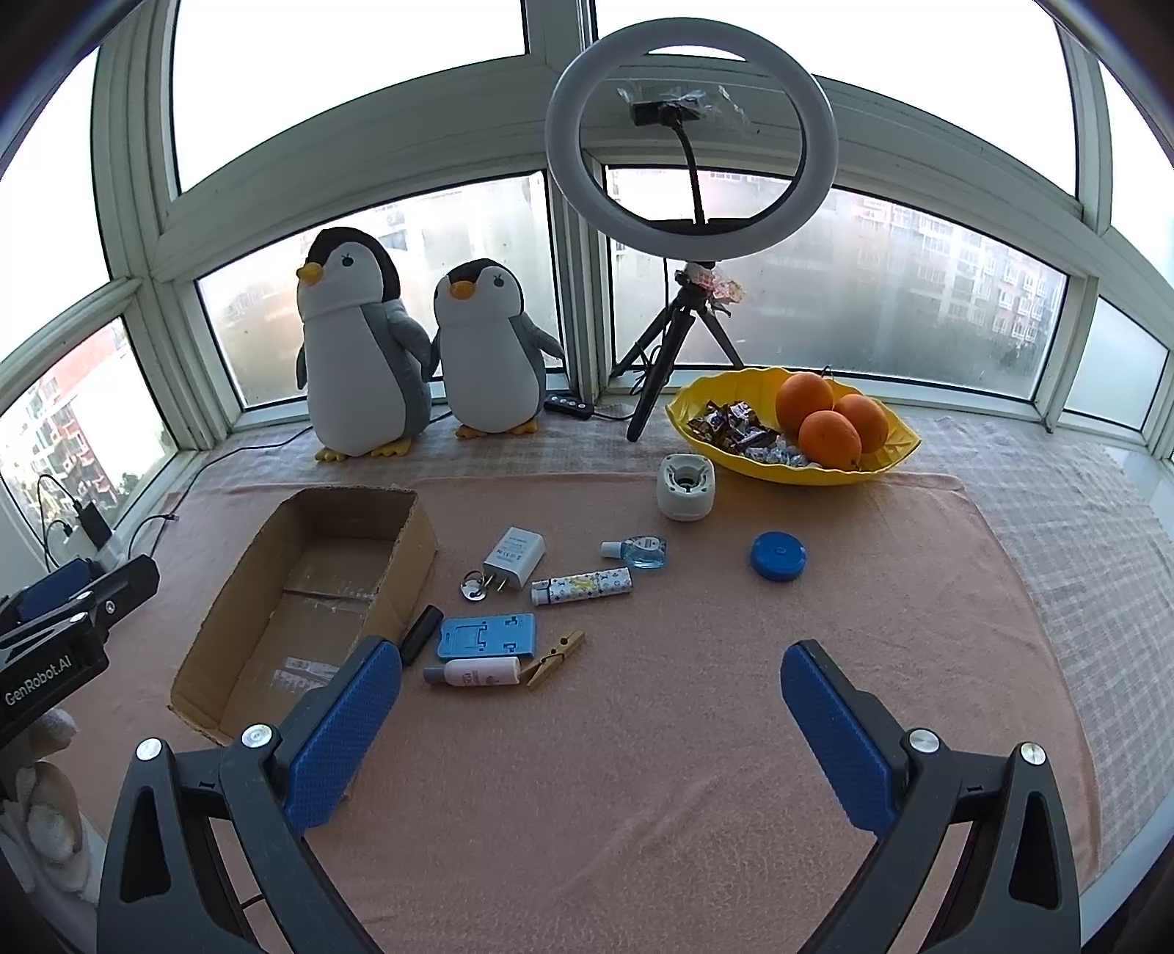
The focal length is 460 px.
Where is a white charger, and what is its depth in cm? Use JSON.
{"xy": [511, 561], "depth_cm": 37.1}
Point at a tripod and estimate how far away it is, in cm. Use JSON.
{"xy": [690, 303], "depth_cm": 45.3}
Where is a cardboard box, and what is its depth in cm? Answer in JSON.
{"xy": [336, 568], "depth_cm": 39.6}
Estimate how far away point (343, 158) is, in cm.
34.7
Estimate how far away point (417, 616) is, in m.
0.36
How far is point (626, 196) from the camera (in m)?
0.45
